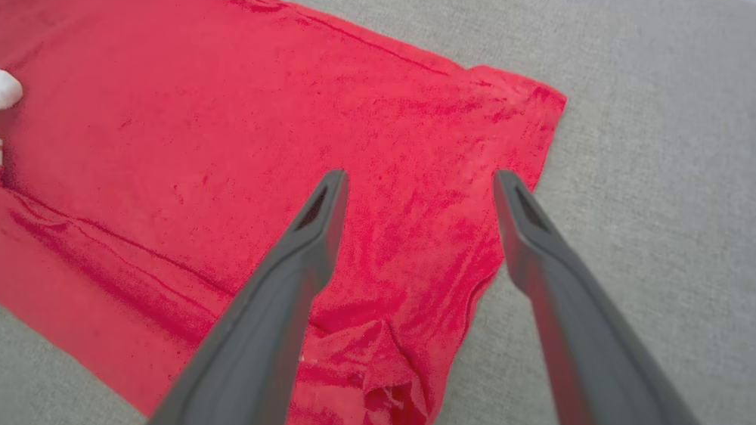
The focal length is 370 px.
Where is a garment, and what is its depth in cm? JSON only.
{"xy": [209, 93], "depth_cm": 23.6}
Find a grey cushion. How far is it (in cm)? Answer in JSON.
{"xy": [720, 187], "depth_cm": 21.3}
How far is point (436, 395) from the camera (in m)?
0.164
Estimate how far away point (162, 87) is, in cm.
23.9
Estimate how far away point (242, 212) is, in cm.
20.2
